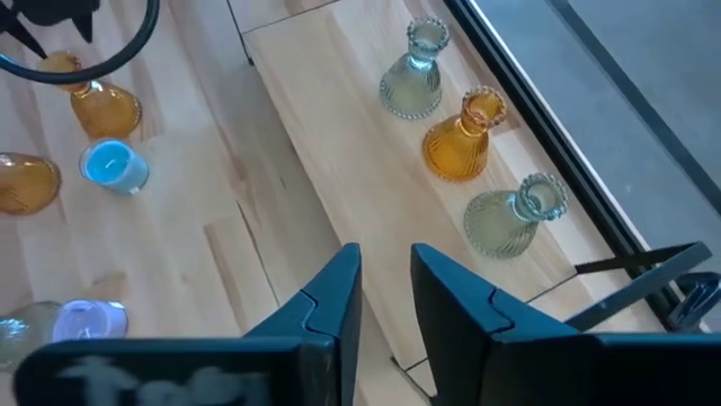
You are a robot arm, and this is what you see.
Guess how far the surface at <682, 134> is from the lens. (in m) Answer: It's about 1.482 metres away.
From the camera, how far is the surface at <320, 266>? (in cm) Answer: 40.1 centimetres or so.
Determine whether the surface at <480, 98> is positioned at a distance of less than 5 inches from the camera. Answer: no
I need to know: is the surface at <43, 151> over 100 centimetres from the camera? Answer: no
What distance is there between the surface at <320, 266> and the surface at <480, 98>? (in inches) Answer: My estimate is 9.2 inches.
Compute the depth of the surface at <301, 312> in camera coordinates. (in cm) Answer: 6.6 centimetres or so.
